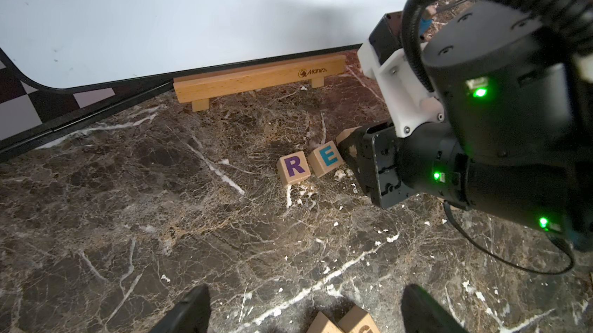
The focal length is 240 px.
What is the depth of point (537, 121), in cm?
9.6
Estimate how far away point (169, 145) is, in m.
0.267
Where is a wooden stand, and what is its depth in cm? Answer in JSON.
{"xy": [197, 87], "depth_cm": 23.3}
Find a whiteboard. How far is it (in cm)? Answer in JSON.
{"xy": [88, 22], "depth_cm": 18.2}
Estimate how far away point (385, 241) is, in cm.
30.1
